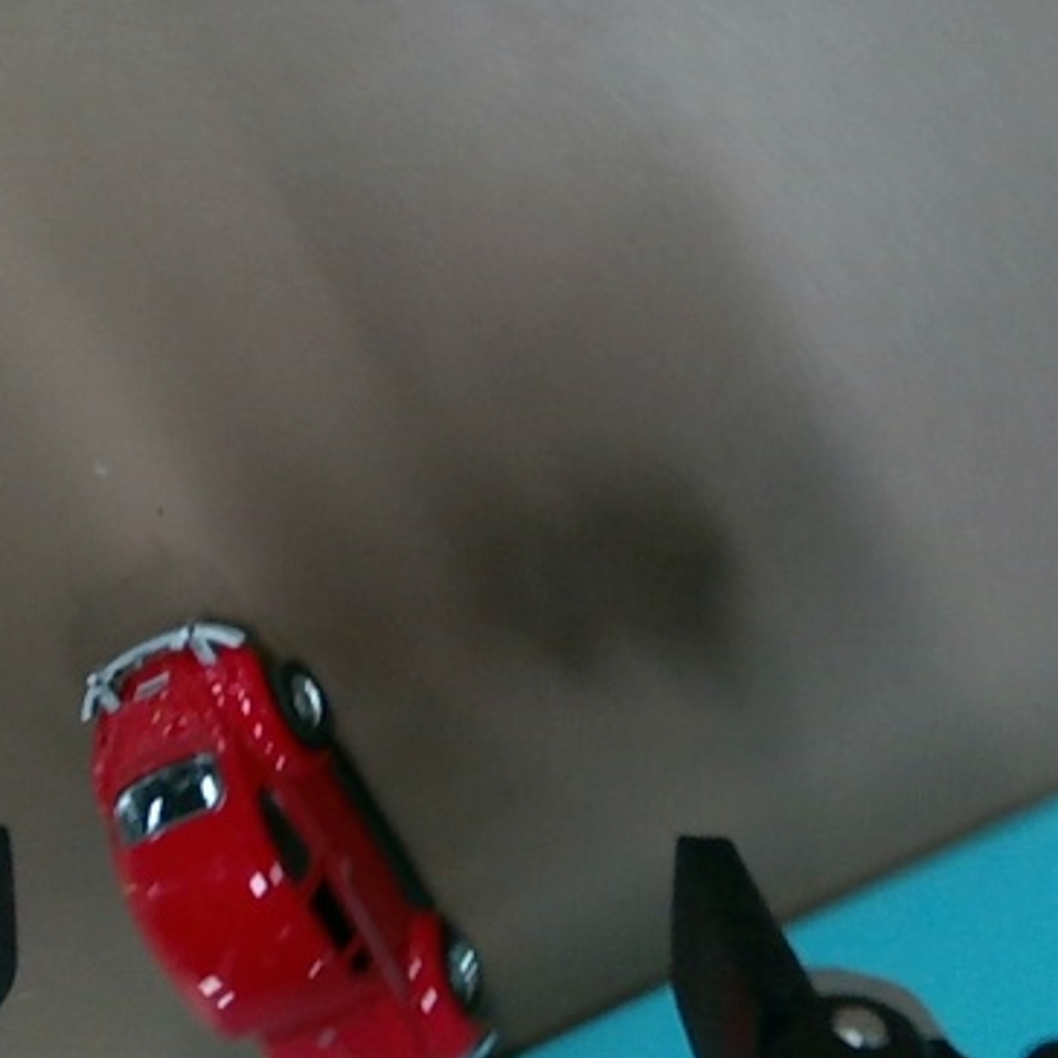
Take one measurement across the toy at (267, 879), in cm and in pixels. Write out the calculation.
Actual size ~ 5.1 cm
Edges: (152, 946), (379, 815)
Size in the image = sqrt((379 - 152)**2 + (946 - 815)**2) = 262 px
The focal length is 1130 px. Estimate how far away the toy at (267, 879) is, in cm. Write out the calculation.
Distance = focal length * actual size / size in the image = 1130 * 5.1 / 262 = 22.0 cm
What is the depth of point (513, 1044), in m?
0.249
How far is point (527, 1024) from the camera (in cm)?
24.8
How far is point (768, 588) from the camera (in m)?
0.216
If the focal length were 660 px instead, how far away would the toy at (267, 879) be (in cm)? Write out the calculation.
Distance = focal length * actual size / size in the image = 660 * 5.1 / 262 = 12.8 cm
